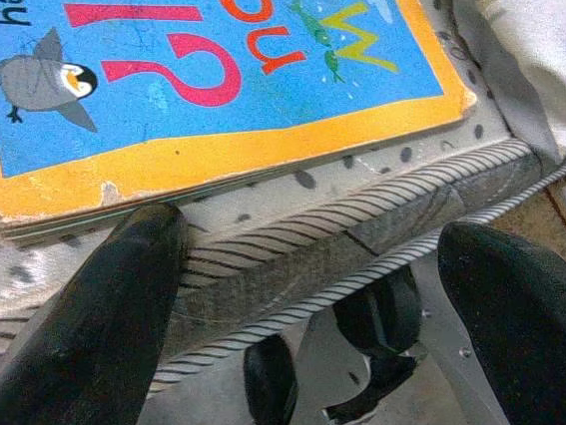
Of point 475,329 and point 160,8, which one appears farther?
point 160,8

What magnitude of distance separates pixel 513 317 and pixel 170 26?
113 millimetres

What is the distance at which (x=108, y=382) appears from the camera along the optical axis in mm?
64

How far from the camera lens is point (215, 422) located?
58.3 cm

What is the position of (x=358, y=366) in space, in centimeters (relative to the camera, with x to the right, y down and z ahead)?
(6.5, 13.1, 35.0)

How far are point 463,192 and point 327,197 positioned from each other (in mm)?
72

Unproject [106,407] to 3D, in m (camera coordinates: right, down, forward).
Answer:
(-0.027, 0.030, 0.064)

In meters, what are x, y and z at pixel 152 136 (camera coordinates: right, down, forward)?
(-0.034, -0.020, 0.105)

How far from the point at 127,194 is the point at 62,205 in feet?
0.05

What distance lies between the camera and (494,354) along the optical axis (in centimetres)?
8.0

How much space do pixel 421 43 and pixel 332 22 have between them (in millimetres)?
48

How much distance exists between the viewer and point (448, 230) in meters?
0.10

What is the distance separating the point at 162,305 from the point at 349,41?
0.385 ft

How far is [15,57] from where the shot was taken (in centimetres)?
9.7

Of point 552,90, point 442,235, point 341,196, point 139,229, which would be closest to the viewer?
point 139,229

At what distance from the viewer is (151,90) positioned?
109 mm

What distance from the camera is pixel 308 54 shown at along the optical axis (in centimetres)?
13.9

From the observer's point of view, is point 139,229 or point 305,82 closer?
point 139,229

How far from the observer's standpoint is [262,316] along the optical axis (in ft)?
0.44

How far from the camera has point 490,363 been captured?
8.2 centimetres

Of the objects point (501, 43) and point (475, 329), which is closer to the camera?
point (475, 329)

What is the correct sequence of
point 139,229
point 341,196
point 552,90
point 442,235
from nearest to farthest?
point 139,229 → point 442,235 → point 341,196 → point 552,90
